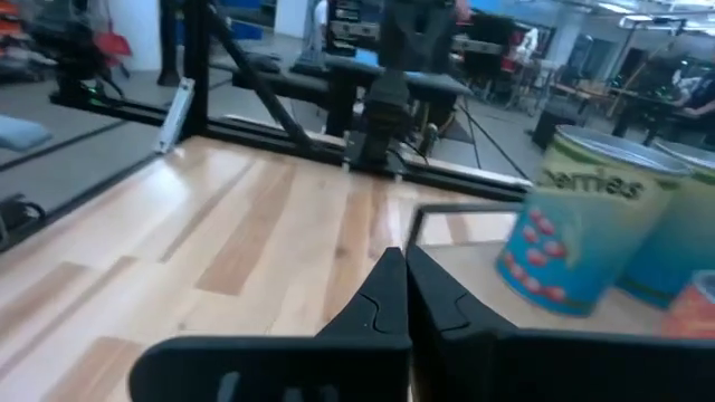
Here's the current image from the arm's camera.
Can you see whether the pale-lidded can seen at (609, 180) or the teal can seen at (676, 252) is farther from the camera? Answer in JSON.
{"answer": "teal can"}

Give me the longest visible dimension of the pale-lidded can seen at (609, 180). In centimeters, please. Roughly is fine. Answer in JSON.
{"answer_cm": 11}

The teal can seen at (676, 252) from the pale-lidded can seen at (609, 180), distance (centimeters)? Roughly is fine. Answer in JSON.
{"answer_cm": 10}

